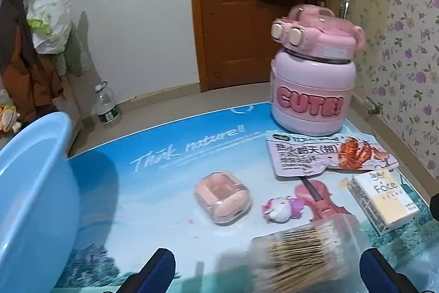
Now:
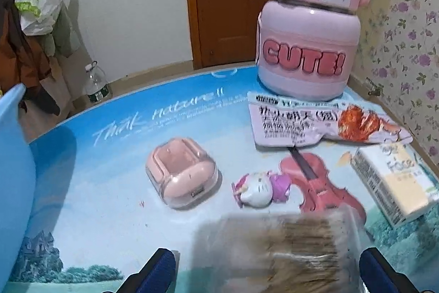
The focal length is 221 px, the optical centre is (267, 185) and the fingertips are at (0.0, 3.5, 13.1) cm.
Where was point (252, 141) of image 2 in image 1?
[272, 172]
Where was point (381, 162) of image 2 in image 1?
[370, 186]
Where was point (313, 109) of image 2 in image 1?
[318, 143]
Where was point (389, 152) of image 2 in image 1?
[376, 178]
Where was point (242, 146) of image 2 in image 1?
[264, 176]
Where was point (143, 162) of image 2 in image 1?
[190, 189]
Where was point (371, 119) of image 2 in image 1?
[364, 150]
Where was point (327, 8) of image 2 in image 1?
[329, 61]
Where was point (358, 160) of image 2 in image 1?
[353, 185]
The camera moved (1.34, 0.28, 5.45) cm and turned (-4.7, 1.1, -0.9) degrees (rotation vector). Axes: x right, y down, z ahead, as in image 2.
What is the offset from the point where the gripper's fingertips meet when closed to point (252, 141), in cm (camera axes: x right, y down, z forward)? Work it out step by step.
Match in image 1: (272, 172)
Lens distortion: small
Without the rotation = (272, 172) rotated by (4.7, -1.1, 0.9) degrees = (268, 154)
Parallax in x = 268 − 252 = 16 px
Pixels from centre = 268 − 267 = 1 px
Depth = (focal length × move right − pixels from centre × move ahead) / parallax = (221 × 1.34 − 1 × 5.45) / 16 = (296.14 − 5.45) / 16 = 290.69 / 16 = 18.2 cm
Right of the camera = (x − centre x) × depth / focal length = (252 − 267) × 18.2 / 221 = -1.2 cm
Down from the camera = (y − centre y) × depth / focal length = (141 − 185) × 18.2 / 221 = -3.6 cm
From the fingertips = (right, down, depth) − fingertips = (-1.2, -3.6, 18.2) − (0.0, 3.5, 13.1) = (-1.2, -7.1, 5.1) cm
Would closing now pinch that exact spot? no
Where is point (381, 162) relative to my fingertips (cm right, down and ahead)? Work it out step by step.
Match in image 1: (370, 186)
Lens distortion: noticeable, but triangulation still works here
Without the rotation = (370, 186) rotated by (4.7, -1.1, 0.9) degrees = (365, 169)
Parallax in x = 365 − 381 = -16 px
Pixels from centre = 365 − 267 = 98 px
Depth = (focal length × move right − pixels from centre × move ahead) / parallax = (221 × 1.34 − 98 × 5.45) / (-16) = (296.14 − 534.1) / (-16) = -237.96 / (-16) = 14.9 cm
Right of the camera ≈ 8.6 cm
Down from the camera ≈ -1.7 cm
From the fingertips = (right, down, depth) − fingertips = (8.6, -1.7, 14.9) − (0.0, 3.5, 13.1) = (8.6, -5.2, 1.8) cm
Would closing now pinch that exact spot? no
